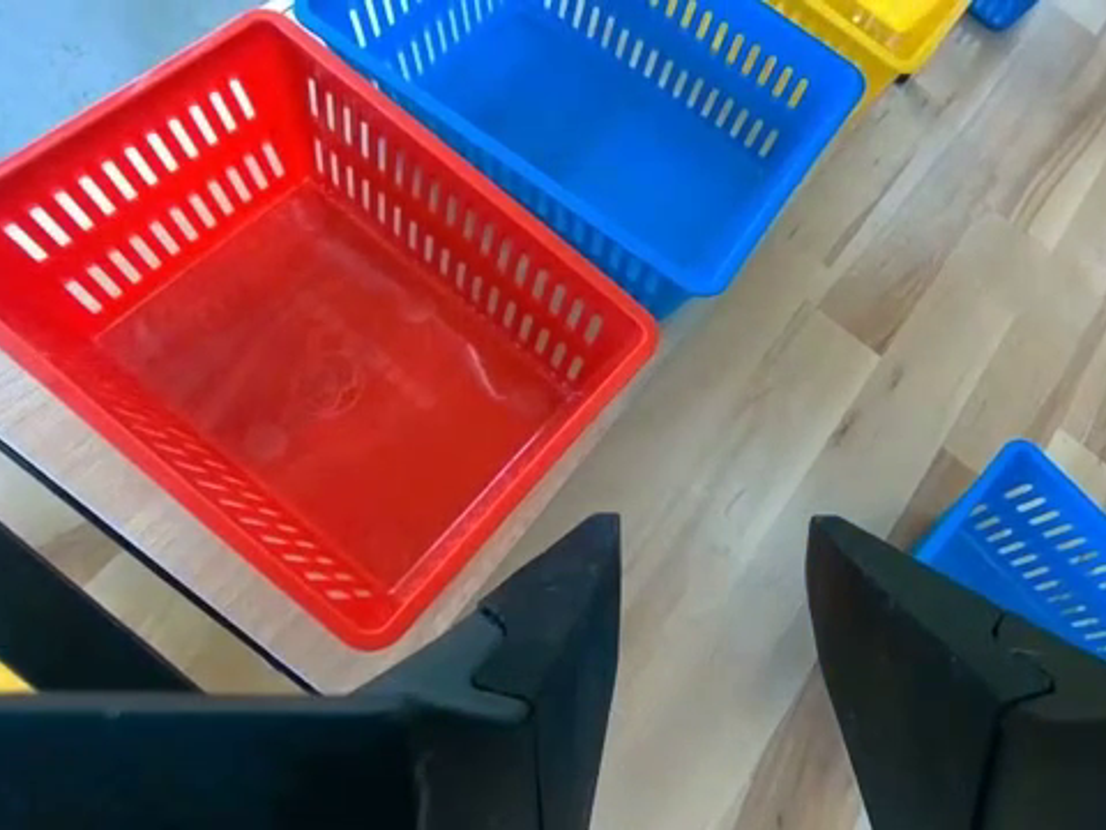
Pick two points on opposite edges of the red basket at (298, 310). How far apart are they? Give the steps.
Physical size: about 15.3 cm
Edge pixels: (77, 119), (519, 499)
Size in the image = sqrt((519 - 77)^2 + (499 - 119)^2) = 583 px
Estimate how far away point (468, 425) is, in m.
0.252
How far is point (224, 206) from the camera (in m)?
0.244
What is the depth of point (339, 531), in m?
0.233
